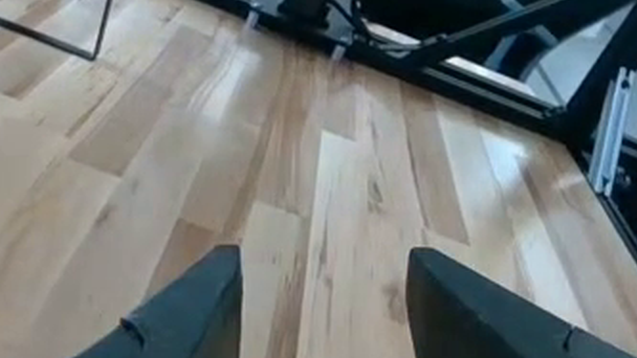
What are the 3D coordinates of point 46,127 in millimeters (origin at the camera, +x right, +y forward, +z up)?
(-185, 409, 35)

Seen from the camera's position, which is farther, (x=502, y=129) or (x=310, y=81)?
(x=502, y=129)

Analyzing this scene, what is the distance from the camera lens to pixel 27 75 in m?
0.449

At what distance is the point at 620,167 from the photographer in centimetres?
79.0

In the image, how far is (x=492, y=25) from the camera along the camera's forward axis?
2.309 ft

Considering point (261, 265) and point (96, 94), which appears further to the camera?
point (96, 94)

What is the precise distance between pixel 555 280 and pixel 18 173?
406 millimetres

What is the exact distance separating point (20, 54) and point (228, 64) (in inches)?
7.77

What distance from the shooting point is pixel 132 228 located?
0.363m

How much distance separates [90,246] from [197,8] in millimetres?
421

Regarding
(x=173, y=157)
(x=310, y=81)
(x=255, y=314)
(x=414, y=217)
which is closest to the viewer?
(x=255, y=314)

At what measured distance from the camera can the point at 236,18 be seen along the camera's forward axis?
71.3cm

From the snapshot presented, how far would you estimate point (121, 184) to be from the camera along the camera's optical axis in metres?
0.391

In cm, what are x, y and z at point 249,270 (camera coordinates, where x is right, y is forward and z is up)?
(-4.2, 37.4, -5.5)

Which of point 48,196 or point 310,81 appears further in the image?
point 310,81

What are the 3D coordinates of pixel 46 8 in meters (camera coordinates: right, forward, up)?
(-0.249, 0.548, 0.155)

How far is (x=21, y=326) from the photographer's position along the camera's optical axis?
0.281 meters

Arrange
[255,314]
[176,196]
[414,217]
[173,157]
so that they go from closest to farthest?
1. [255,314]
2. [176,196]
3. [173,157]
4. [414,217]

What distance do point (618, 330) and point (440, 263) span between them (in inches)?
17.61

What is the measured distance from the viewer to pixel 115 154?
41.5 cm

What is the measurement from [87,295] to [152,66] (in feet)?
0.909

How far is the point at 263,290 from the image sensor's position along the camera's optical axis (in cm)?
36.6

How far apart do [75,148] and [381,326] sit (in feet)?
0.750
